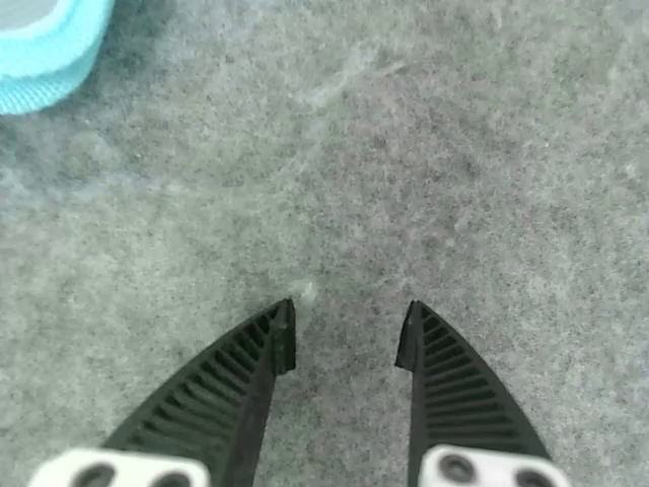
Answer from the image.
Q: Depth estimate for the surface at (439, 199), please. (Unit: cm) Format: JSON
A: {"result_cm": 14.2}
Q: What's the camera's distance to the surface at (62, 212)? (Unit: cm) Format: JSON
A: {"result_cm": 12.6}
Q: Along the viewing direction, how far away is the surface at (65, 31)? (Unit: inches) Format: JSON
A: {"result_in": 4.2}
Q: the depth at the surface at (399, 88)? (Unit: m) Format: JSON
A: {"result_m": 0.143}
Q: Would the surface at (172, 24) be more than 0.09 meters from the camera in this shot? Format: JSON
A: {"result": true}
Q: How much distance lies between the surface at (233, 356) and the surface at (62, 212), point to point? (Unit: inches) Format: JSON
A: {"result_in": 2.6}
